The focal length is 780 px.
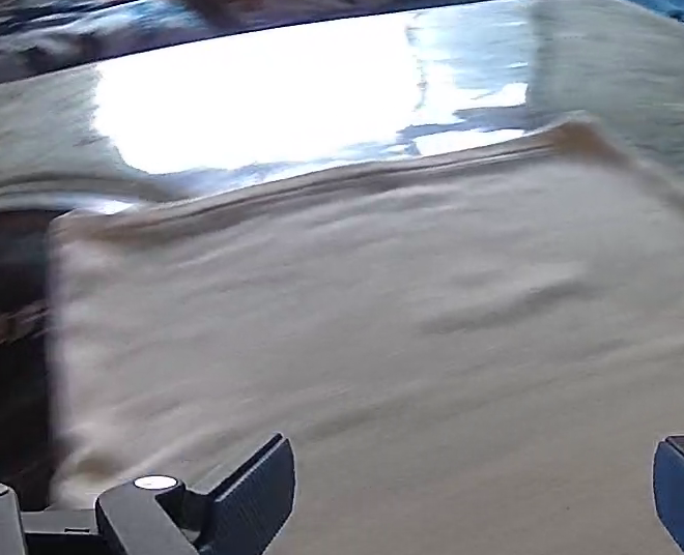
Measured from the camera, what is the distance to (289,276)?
301mm

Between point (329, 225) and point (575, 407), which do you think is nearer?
point (575, 407)

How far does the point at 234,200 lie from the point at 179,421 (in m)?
0.141

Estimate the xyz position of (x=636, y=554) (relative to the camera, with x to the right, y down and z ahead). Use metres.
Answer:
(0.073, 0.072, 0.178)

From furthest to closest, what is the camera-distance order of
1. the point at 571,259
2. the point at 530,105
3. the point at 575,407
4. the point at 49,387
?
the point at 530,105 > the point at 571,259 > the point at 49,387 > the point at 575,407

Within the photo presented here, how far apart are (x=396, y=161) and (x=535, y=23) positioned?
30.6 centimetres

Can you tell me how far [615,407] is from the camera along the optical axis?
0.744 feet

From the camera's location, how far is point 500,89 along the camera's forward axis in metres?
0.474

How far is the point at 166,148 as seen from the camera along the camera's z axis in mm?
423

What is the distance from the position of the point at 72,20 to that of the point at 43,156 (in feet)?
4.448

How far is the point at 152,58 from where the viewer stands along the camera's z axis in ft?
1.879

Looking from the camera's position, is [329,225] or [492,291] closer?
[492,291]

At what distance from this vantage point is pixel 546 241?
1.020 ft

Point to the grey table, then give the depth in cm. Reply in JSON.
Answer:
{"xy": [285, 91], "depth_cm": 48.8}

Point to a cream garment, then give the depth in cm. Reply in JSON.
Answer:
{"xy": [409, 321], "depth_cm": 27.1}

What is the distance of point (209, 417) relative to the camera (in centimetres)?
23.7

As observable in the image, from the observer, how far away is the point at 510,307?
0.902 feet

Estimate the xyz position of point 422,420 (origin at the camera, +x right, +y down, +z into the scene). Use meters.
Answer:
(0.024, 0.043, 0.229)

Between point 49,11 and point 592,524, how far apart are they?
174.7 cm
